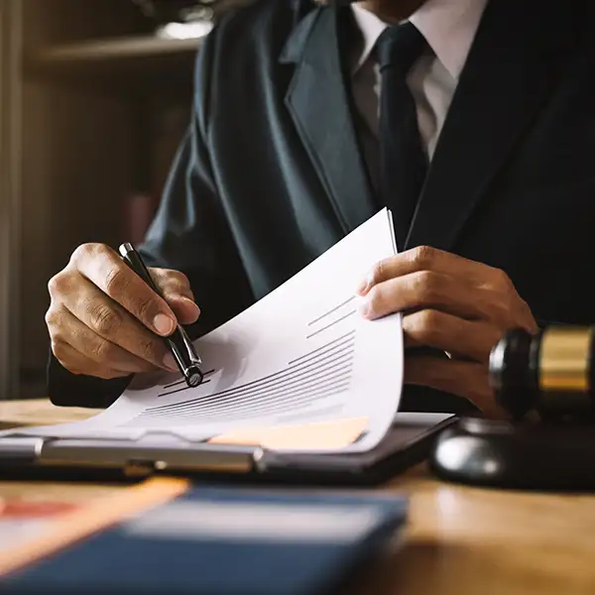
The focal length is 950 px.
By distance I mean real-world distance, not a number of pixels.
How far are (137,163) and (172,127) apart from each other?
0.41ft

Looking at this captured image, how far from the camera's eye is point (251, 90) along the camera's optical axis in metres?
1.43

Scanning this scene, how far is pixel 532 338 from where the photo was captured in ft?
1.81

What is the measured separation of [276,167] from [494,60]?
337 millimetres

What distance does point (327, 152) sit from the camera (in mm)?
1266

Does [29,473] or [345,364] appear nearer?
[29,473]

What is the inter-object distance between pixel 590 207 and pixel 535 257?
9 centimetres

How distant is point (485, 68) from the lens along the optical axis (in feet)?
3.97

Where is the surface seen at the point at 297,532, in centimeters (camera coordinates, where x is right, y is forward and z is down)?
(0, 34, 8)

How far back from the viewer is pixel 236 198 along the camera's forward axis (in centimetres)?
134

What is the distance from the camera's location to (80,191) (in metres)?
2.22

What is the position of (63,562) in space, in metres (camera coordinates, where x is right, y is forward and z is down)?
(-0.08, 0.31, 0.09)

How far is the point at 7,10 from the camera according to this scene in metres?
2.12

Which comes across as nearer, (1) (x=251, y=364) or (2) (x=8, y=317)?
(1) (x=251, y=364)

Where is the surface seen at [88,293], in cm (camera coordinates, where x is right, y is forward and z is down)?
(-20, 93, 0)

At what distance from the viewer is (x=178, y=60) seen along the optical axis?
2.04m

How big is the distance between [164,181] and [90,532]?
6.41ft

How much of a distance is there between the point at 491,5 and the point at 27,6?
4.13 feet

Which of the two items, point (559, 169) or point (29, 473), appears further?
point (559, 169)

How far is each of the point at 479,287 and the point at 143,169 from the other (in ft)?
5.23

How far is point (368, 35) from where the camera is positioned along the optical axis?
4.27 feet

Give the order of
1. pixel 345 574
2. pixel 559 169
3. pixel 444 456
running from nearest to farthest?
pixel 345 574
pixel 444 456
pixel 559 169

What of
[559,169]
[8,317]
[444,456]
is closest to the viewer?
[444,456]
